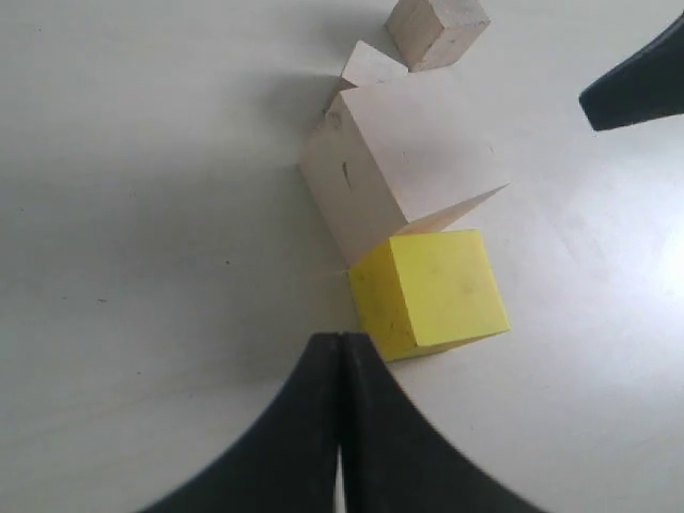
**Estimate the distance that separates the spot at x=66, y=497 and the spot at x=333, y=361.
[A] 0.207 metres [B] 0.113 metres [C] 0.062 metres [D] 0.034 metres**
A

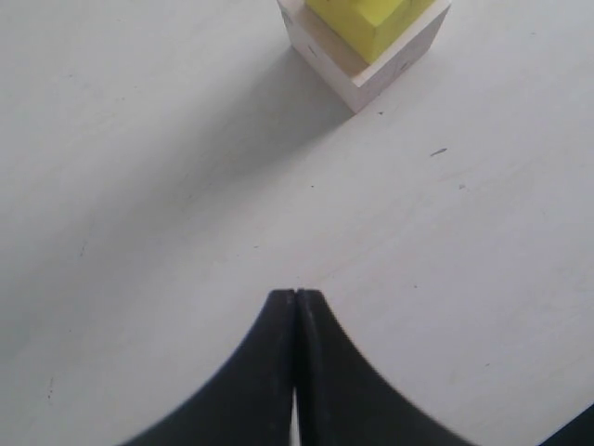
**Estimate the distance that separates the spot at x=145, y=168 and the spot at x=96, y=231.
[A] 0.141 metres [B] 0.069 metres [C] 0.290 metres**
B

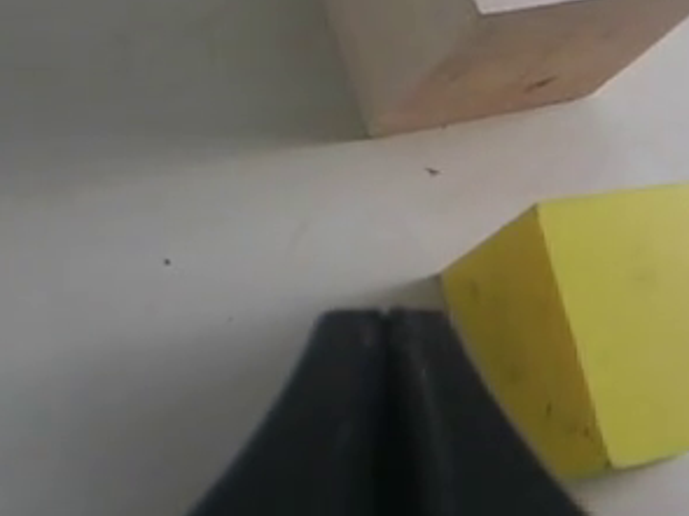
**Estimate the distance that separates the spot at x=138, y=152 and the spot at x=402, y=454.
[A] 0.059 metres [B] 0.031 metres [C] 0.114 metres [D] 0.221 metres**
D

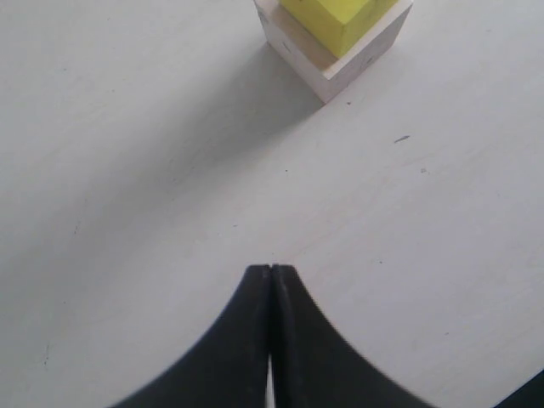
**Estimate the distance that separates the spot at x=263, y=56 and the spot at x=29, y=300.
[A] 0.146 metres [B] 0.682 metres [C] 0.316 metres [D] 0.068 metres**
C

